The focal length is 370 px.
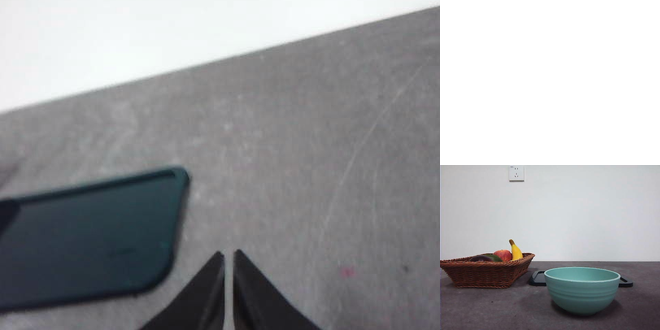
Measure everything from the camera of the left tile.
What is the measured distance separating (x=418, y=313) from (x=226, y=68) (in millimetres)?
519

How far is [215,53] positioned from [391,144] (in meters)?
0.426

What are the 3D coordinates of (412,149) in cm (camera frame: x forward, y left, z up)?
(33.7, -17.8, 1.4)

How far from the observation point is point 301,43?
65.4 centimetres

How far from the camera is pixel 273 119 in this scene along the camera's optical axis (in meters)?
0.454

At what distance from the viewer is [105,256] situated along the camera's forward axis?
1.054ft

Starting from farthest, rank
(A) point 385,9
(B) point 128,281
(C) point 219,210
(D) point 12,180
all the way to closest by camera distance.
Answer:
(A) point 385,9 → (D) point 12,180 → (C) point 219,210 → (B) point 128,281

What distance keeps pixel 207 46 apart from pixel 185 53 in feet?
0.142

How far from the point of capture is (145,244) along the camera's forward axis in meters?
0.321

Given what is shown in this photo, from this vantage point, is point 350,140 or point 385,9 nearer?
point 350,140

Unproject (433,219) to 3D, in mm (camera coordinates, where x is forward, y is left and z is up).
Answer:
(266, -156, -40)

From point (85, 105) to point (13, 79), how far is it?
0.610 feet

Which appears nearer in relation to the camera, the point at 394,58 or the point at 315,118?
the point at 315,118

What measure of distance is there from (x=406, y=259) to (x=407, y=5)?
21.53 inches

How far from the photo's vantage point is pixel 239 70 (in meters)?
0.626

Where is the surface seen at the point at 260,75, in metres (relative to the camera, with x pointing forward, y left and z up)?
(0.581, -0.064, 0.140)

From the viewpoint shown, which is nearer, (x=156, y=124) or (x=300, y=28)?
(x=156, y=124)

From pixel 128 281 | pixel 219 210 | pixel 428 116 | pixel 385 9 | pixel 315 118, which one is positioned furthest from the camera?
pixel 385 9

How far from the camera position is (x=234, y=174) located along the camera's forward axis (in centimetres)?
37.8

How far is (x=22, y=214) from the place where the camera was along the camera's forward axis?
1.377 ft

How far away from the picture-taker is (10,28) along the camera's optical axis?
68.8 cm

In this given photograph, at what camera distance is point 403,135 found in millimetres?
358

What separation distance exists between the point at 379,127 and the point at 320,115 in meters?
0.074
